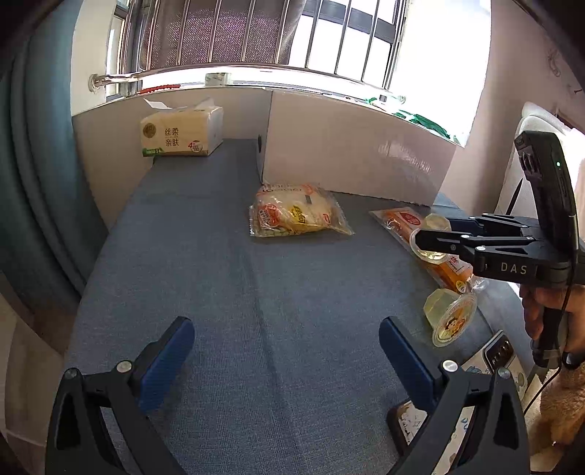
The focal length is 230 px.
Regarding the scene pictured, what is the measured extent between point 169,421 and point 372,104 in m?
1.031

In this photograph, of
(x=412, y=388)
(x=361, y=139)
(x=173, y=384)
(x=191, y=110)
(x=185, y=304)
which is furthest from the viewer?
(x=191, y=110)

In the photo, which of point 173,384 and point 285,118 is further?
point 285,118

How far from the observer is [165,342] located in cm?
7.9

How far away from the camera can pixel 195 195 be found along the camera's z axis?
23.7 centimetres

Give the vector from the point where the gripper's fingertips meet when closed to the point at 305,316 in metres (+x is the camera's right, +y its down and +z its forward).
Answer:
(0.012, 0.007, 0.015)

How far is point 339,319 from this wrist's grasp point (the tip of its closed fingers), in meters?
0.040

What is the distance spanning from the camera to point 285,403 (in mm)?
101

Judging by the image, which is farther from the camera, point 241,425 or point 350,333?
point 350,333

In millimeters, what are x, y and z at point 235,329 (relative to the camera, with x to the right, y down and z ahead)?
(-33, 47, 131)

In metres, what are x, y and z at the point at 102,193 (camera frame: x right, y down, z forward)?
(-0.486, -0.155, 0.423)

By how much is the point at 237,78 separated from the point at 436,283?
3.297 feet

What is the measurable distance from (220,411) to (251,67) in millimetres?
967

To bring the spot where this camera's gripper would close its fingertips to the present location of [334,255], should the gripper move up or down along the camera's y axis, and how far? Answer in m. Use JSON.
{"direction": "up", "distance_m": 0.033}

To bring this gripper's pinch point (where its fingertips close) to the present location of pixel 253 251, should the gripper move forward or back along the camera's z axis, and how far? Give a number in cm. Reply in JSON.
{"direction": "forward", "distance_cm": 5.3}

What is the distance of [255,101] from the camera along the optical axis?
389 millimetres

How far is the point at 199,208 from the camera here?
219 millimetres

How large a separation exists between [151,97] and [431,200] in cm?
57.9

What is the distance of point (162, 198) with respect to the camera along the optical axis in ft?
0.742

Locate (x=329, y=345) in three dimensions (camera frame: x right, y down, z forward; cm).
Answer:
(2.6, 5.8, 13.2)

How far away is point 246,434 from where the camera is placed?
8.5 centimetres

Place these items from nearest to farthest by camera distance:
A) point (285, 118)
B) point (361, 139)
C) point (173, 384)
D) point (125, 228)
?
point (173, 384)
point (125, 228)
point (285, 118)
point (361, 139)

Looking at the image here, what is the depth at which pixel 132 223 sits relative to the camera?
7.35 inches

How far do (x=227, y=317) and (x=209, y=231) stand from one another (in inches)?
3.53

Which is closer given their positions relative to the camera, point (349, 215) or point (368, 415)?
point (368, 415)

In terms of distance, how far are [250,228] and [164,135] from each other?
0.862 ft

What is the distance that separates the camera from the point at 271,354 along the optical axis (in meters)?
0.122
